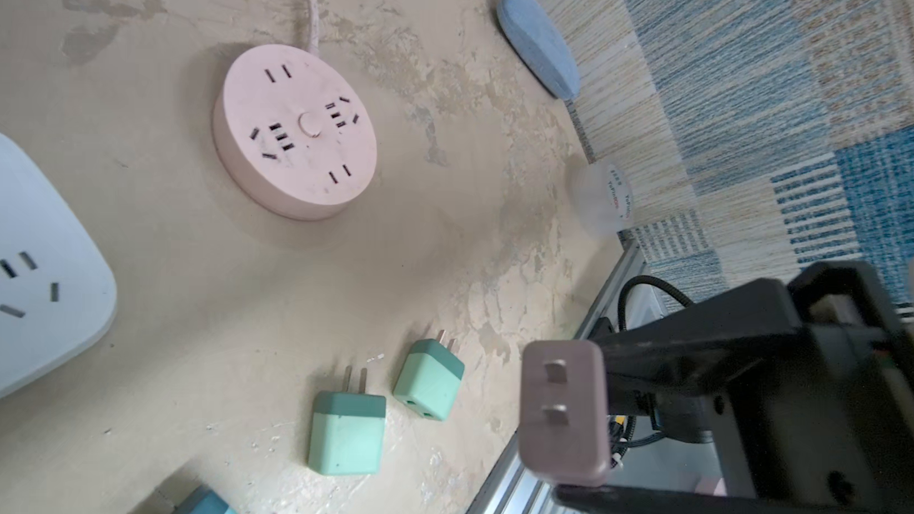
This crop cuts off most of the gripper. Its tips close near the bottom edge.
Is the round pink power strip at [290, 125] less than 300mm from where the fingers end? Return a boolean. true
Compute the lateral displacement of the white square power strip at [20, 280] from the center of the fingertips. left by 160mm
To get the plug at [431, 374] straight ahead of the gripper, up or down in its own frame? down
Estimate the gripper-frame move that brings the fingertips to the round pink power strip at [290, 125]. left by 86mm, up by 72mm, forward by 193mm
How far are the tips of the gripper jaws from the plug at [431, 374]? about 179mm
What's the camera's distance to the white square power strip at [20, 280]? about 146mm
